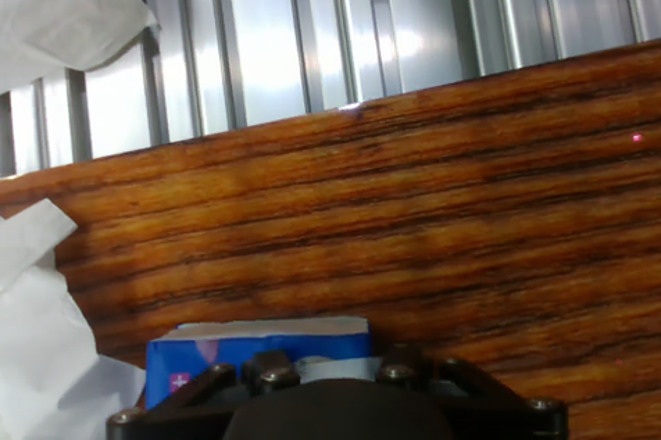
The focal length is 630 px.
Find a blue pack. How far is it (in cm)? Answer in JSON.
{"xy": [200, 344], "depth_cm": 25.7}
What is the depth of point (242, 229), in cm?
30.7
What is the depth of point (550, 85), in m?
0.305
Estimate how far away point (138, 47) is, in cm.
32.1
